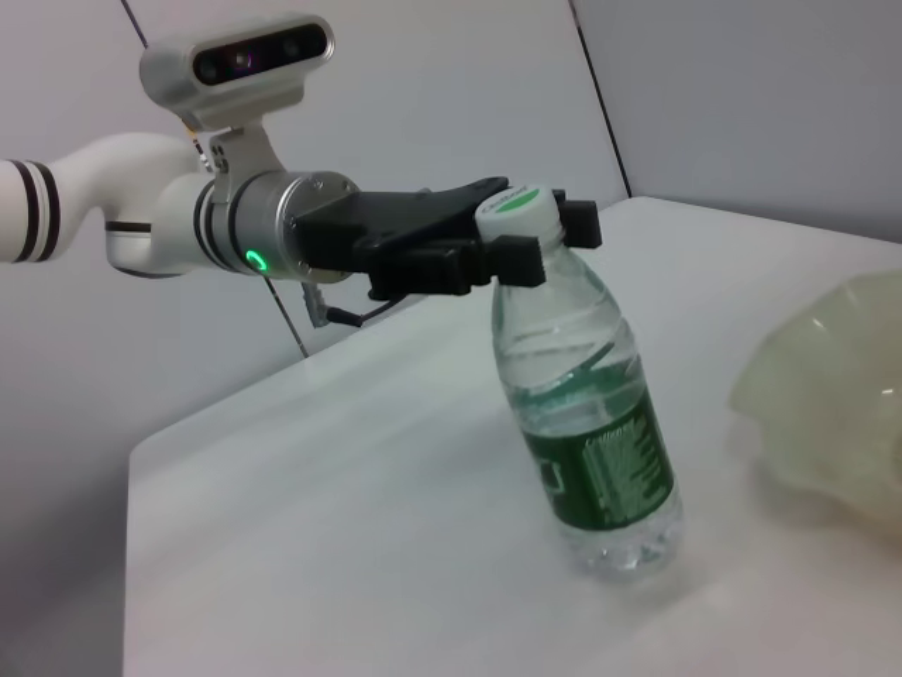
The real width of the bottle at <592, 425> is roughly 6.0 centimeters.
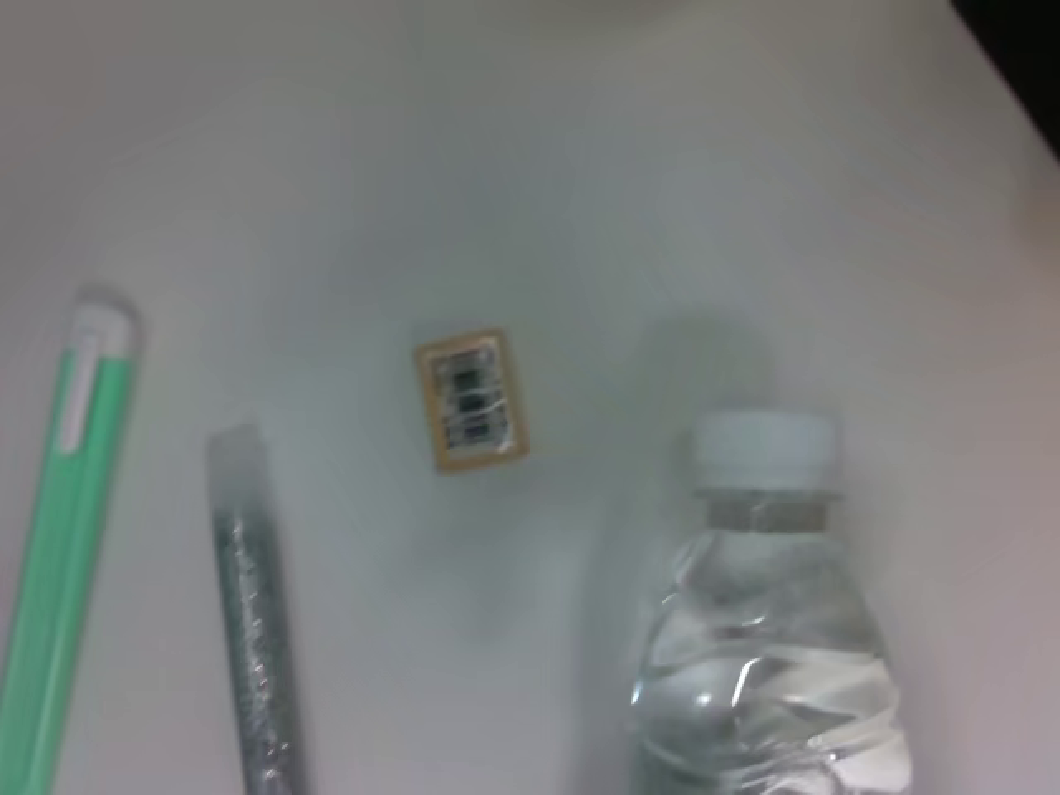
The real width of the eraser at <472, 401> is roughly 2.3 centimeters.
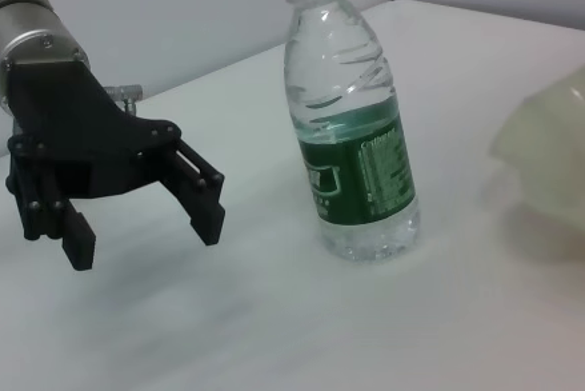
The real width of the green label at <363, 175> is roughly 5.6 centimeters.
